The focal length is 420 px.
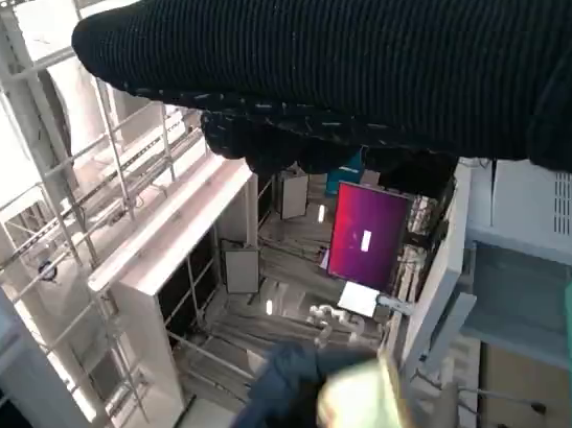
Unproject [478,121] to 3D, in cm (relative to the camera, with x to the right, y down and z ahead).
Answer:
(2.7, -1.3, 5.9)

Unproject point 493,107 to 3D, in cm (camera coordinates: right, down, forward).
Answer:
(2.8, -1.5, 5.8)

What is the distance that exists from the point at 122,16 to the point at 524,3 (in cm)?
6.7

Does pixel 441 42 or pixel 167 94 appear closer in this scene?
pixel 441 42

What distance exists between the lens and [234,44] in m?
0.068

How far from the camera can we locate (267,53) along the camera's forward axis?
0.218ft

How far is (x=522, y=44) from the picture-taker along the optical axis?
0.177 ft

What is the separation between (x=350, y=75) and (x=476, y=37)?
0.017 meters

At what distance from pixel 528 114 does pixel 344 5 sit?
0.097 ft

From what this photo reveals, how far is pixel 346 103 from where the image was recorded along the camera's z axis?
0.066 meters

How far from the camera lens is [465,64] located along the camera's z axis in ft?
0.188

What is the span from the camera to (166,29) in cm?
7.3

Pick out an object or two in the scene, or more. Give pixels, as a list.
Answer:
- pink screen [366,238]

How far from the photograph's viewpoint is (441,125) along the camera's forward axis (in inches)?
2.44

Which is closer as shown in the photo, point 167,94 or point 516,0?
point 516,0

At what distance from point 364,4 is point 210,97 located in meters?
0.031

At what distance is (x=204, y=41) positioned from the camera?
70 millimetres
